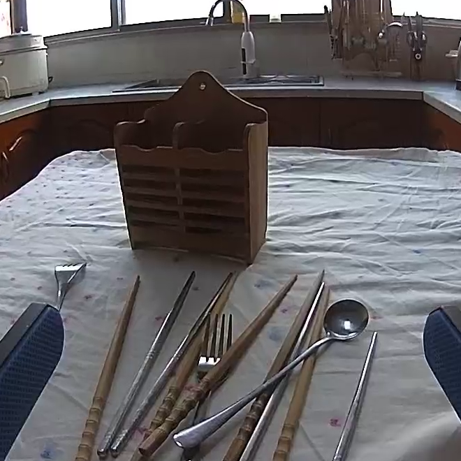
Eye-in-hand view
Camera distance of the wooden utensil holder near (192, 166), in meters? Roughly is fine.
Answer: Estimated at 0.41 m.
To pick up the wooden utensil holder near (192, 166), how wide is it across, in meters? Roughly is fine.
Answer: Close to 0.16 m.
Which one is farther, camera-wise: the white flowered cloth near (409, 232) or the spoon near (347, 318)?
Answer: It's the white flowered cloth.
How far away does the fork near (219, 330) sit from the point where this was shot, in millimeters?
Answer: Close to 322 mm.
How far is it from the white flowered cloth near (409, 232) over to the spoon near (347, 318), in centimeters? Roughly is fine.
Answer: 20 cm
